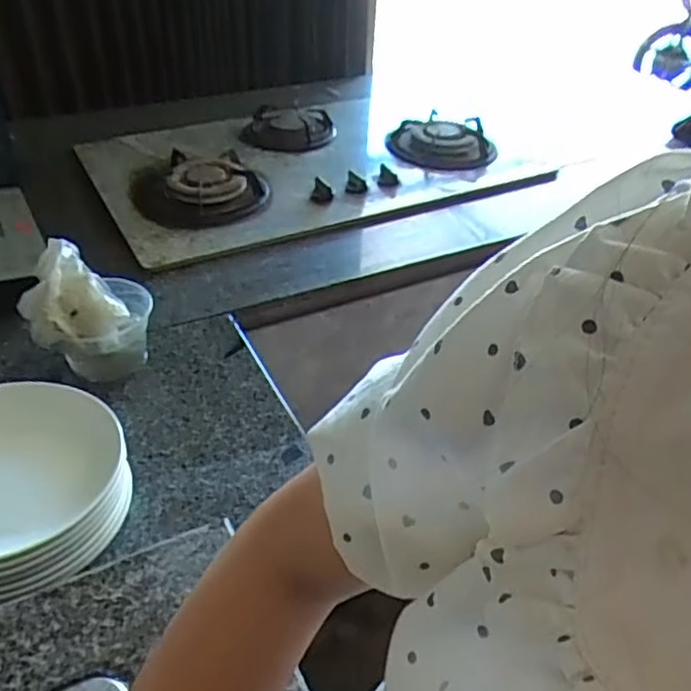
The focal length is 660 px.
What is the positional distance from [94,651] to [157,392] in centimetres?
38.1

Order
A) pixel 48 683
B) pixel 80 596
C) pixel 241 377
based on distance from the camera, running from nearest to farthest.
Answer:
pixel 48 683
pixel 80 596
pixel 241 377

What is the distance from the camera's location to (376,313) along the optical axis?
104.1cm

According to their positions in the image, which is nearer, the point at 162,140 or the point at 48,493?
the point at 48,493

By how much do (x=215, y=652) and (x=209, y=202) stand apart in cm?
86.5

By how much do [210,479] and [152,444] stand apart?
0.274 ft

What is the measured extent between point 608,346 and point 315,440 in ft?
0.46

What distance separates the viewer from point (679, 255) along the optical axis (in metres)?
0.18

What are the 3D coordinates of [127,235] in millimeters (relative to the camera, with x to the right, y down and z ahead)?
(-346, -174, 1036)

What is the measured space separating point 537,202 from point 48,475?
100.6 cm

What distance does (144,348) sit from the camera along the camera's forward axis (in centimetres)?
80.7

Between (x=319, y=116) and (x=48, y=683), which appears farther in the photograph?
(x=319, y=116)

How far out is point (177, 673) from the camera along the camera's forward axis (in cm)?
30.9

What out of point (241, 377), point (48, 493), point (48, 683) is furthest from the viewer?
point (241, 377)

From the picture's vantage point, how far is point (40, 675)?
0.40 metres

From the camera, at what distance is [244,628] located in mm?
316

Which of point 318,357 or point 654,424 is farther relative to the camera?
point 318,357

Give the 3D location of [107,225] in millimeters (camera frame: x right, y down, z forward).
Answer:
(-375, -189, 1026)

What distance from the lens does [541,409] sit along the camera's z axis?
0.613 ft

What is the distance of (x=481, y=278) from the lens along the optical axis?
271 millimetres

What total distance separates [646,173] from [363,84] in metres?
1.36

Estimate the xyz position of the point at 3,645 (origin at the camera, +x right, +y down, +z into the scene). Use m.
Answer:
(-0.217, 0.190, 0.414)

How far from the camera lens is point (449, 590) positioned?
23.5cm
